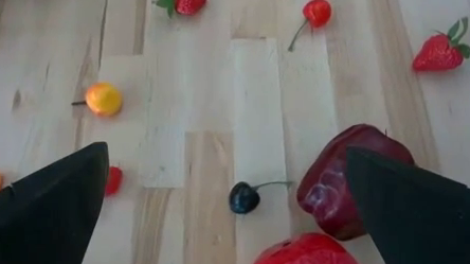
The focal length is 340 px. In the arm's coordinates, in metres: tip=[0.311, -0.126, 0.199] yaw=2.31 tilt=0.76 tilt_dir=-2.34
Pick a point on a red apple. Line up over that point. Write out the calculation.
Red apple: pixel (310, 263)
Going straight down, the gripper lands at: (222, 213)
Error right in the image: about 0.053 m
Error up in the image: about -0.036 m
Image right, in the arm's axes = (cos(yaw), sin(yaw)) = (cos(2.31), sin(2.31)) = (-0.674, 0.739)
Image up, in the arm's axes = (-sin(yaw), cos(yaw)) = (-0.739, -0.674)
Move = error right * image right + error up * image up = 0.053 * (-0.674, 0.739) + (-0.036) * (-0.739, -0.674) = (-0.009, 0.063) m
Target = tip + move = (0.311, -0.126) + (-0.009, 0.063) = (0.302, -0.063) m
Length of the move = sqrt((-0.009)^2 + 0.063^2) = 0.064 m
Already lined up (within 0.02 m)? 0.064 >= 0.02, so no
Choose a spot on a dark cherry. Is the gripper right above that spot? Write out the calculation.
Dark cherry: pixel (243, 198)
Going straight down, the gripper lands at: (222, 213)
Error right in the image: about 0.017 m
Error up in the image: about 0.009 m
Image right, in the arm's axes = (cos(yaw), sin(yaw)) = (cos(2.31), sin(2.31)) = (-0.674, 0.739)
Image up, in the arm's axes = (-sin(yaw), cos(yaw)) = (-0.739, -0.674)
Move = error right * image right + error up * image up = 0.017 * (-0.674, 0.739) + 0.009 * (-0.739, -0.674) = (-0.018, 0.006) m
Target = tip + move = (0.311, -0.126) + (-0.018, 0.006) = (0.293, -0.120) m
Length of the move = sqrt((-0.018)^2 + 0.006^2) = 0.019 m
Lined up (within 0.02 m)? 0.019 < 0.02, so yes
